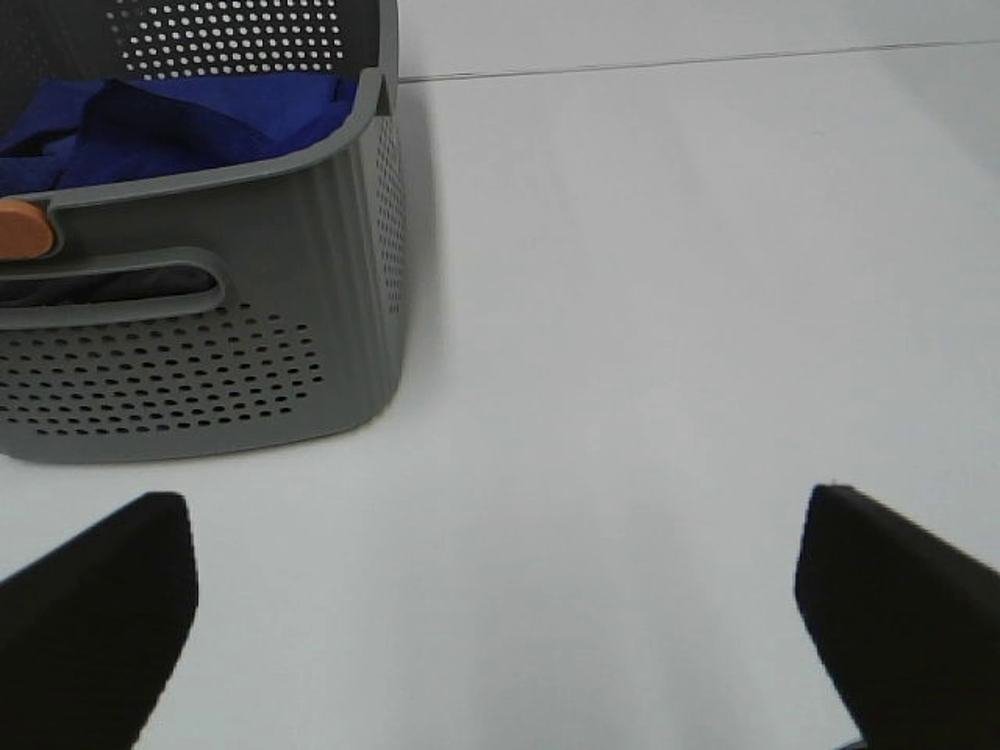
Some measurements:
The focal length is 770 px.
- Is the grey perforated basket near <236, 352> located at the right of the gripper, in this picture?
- no
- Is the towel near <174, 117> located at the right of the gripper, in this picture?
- no
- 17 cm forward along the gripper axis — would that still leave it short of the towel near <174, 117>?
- yes
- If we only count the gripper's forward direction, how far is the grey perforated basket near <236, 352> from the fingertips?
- 24 cm
